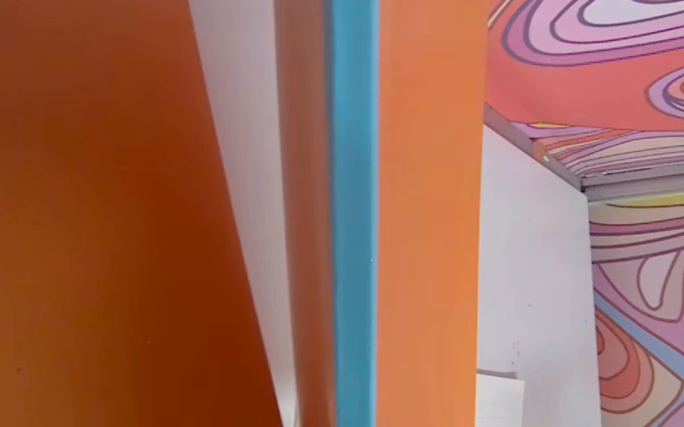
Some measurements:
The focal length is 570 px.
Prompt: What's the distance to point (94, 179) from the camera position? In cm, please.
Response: Around 17.2 cm.

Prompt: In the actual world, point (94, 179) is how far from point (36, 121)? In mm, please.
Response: roughly 22 mm

